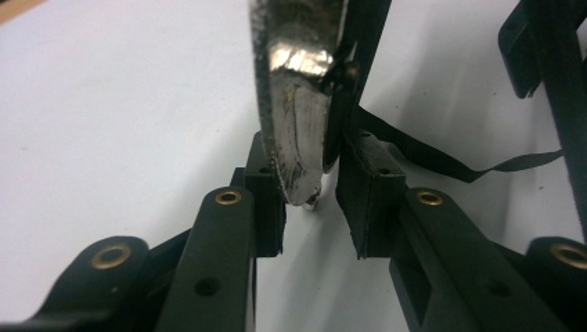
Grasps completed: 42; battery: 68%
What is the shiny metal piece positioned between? The two black gripper jaws
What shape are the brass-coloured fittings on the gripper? Round, like rings
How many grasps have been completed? 42 grasps have been completed.
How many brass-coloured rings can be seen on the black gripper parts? There are four brass-coloured rings.
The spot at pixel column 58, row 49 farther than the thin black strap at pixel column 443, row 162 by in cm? 8.1 cm more distance.
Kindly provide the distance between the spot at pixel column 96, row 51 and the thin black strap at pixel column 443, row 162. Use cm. It comes to 24.6 cm.
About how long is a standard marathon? A standard marathon is about 42.2 kilometres long.
